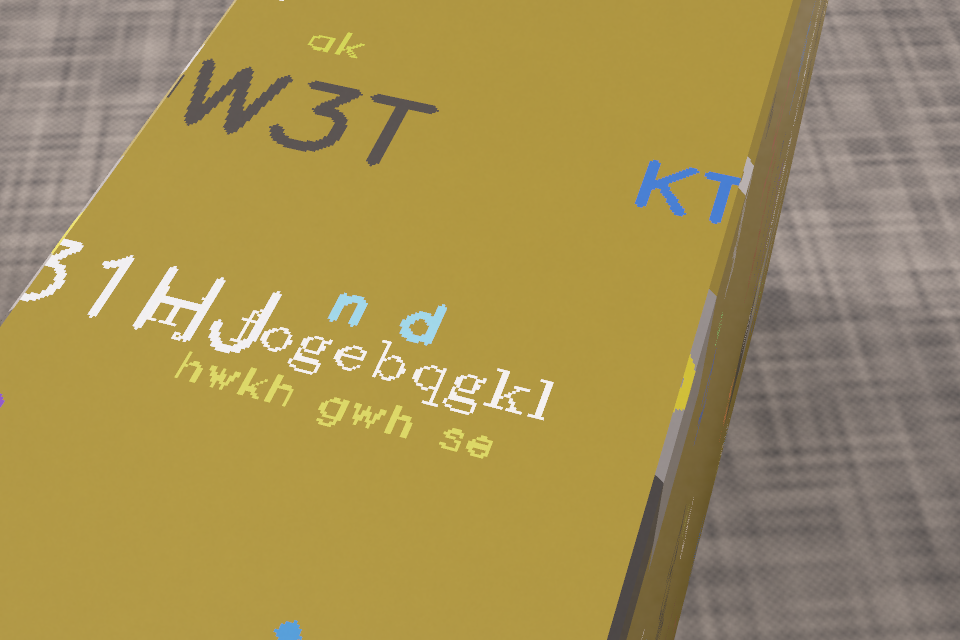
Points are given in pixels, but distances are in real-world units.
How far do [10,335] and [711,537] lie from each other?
0.783ft

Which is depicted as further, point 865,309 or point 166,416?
point 865,309

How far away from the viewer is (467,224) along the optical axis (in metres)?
0.129

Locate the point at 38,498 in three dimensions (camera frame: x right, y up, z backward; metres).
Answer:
(-0.035, -0.014, -0.109)

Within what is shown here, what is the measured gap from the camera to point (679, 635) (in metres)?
0.316

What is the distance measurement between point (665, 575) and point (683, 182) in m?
0.053

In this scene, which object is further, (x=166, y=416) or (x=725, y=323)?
(x=725, y=323)

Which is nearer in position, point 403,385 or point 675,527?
point 403,385

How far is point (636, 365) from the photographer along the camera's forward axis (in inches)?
4.65

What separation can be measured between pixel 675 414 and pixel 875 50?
0.371m

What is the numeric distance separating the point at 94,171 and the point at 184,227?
304mm

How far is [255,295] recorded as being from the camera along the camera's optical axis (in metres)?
0.123

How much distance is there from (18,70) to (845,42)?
26.8 cm

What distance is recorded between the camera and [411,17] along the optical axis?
0.492ft

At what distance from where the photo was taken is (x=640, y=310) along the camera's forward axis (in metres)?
0.122

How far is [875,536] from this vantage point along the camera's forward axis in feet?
1.094

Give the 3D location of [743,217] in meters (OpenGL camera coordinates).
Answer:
(0.026, 0.010, -0.140)

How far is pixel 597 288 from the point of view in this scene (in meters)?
0.124

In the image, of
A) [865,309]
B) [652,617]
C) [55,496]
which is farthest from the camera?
[865,309]

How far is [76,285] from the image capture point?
0.408 feet

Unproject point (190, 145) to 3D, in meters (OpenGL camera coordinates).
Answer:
(-0.028, 0.017, -0.136)

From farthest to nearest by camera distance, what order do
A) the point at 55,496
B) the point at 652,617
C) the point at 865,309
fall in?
1. the point at 865,309
2. the point at 652,617
3. the point at 55,496
